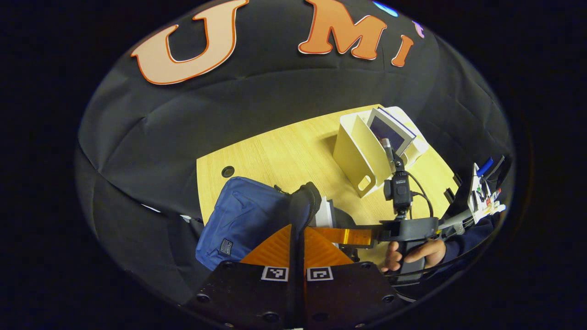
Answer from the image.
How far from the surface at (x=233, y=164) is the surface at (x=383, y=99)?
About 91.1cm.
How far from the surface at (x=334, y=80) is the surface at (x=305, y=133)?
About 30.1cm.
How far from the surface at (x=370, y=97) is the surface at (x=324, y=267)?
About 86.6cm.
How much distance separates the camera from the surface at (x=334, y=80)?
About 47.8cm.
Is distance camera to the surface at (x=233, y=164) smaller than 27cm? Reply YES or NO.
NO.
